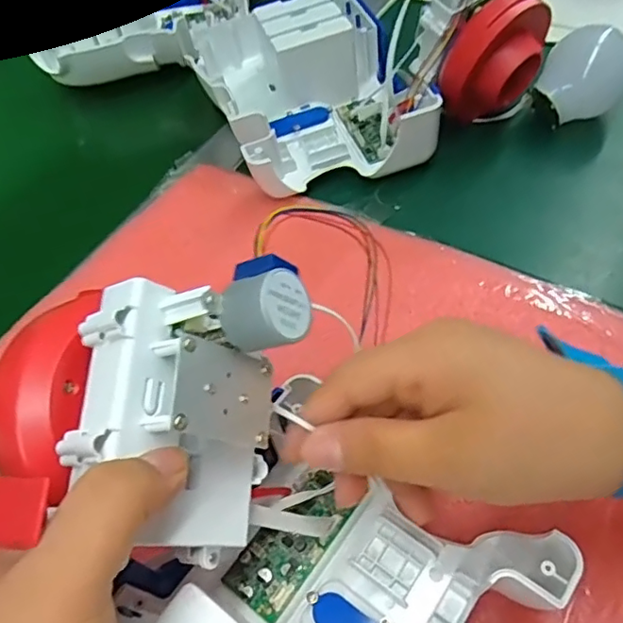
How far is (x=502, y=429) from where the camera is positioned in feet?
0.582

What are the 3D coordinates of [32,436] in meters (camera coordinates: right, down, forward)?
(-0.087, 0.039, 0.176)

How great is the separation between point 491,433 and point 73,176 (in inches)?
20.12

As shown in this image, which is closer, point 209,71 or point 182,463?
point 182,463

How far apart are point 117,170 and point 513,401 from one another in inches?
19.12

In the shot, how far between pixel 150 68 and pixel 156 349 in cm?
41.1

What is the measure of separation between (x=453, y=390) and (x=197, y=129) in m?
0.430

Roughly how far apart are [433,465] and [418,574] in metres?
0.079

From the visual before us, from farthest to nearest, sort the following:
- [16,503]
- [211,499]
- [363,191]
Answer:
[363,191] → [211,499] → [16,503]

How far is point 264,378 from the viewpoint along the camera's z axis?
0.198 m

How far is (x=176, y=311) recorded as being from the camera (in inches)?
7.33

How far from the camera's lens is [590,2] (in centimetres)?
56.5

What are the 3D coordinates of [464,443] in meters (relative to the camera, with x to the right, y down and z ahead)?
(0.049, 0.042, 0.180)

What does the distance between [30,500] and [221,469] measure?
0.215ft

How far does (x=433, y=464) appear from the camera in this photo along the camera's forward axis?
0.599 feet

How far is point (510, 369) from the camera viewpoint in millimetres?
184

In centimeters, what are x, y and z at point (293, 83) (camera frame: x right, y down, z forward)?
(-1.4, -17.2, 44.0)

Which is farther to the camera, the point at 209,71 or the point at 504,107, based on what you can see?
the point at 209,71

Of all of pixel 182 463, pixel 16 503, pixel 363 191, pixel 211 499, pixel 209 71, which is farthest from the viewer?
pixel 209 71

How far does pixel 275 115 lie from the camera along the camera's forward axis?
1.464ft

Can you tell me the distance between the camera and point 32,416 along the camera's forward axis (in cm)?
17.8

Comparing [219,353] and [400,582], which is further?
[400,582]

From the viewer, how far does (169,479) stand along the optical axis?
0.159 meters
